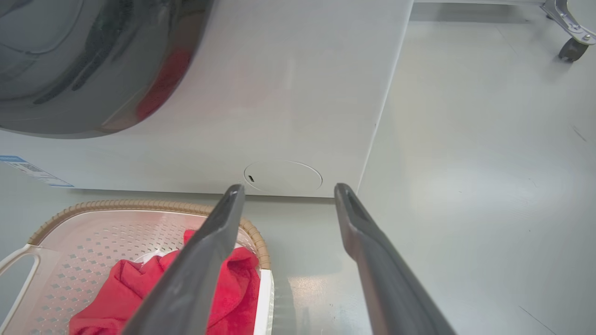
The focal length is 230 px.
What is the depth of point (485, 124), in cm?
44.6
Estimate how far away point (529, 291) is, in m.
0.290
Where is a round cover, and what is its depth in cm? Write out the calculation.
Location: (282, 178)
Edges: (243, 176), (322, 179)
Apparent span = sqrt((322 - 243)**2 + (179 - 176)**2) = 79 px
Physical span ~ 11.2 cm
Distance from the camera = focal length * physical span / apparent span = 230 * 11.2 / 79 = 32.6 cm
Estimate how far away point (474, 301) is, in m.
0.292
